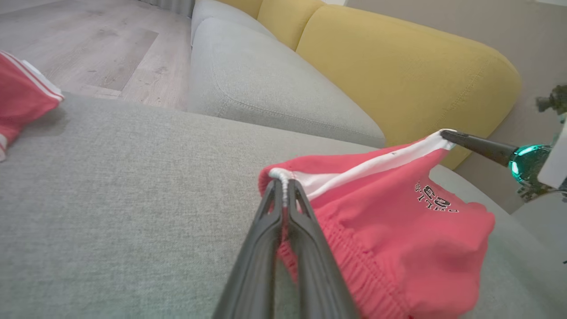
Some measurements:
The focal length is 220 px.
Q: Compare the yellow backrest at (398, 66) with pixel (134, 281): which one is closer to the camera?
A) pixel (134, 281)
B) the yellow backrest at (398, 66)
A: A)
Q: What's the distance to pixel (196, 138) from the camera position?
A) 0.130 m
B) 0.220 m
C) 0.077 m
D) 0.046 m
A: B)
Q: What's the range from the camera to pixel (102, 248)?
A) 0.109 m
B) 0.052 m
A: A)
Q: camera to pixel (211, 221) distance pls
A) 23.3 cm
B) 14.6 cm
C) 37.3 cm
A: B)
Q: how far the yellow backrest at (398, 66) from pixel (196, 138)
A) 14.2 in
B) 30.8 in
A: B)
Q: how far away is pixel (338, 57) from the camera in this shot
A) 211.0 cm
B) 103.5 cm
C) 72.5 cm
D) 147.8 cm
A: B)
